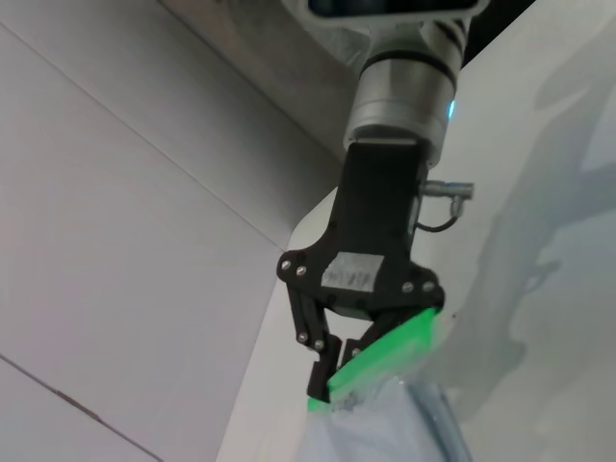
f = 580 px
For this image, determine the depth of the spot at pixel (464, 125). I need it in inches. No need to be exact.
24
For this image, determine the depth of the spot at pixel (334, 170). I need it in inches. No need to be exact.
47
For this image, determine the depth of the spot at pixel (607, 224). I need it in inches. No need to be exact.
13
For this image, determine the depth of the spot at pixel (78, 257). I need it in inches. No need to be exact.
25
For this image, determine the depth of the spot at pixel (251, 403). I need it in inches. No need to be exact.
24
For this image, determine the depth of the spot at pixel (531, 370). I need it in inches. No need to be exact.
12
